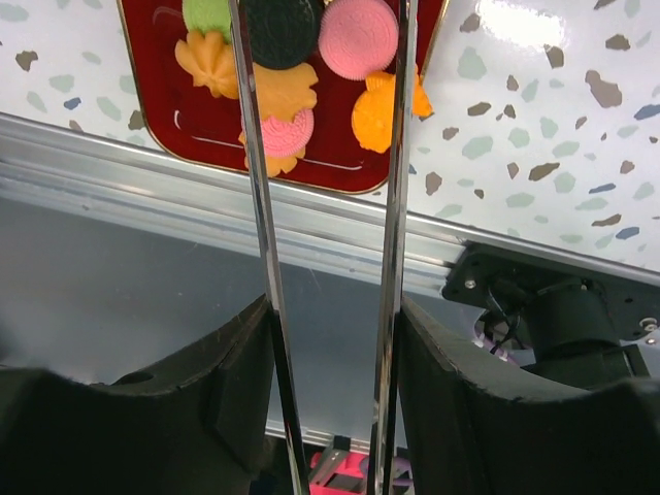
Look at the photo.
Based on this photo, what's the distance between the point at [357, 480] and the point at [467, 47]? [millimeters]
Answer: ~864 millimeters
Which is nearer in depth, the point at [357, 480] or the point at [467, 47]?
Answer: Going with the point at [467, 47].
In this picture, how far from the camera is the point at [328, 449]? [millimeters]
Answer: About 738 millimeters.
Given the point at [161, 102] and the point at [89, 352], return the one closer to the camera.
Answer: The point at [161, 102], by the look of it.
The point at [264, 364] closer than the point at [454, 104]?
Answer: yep
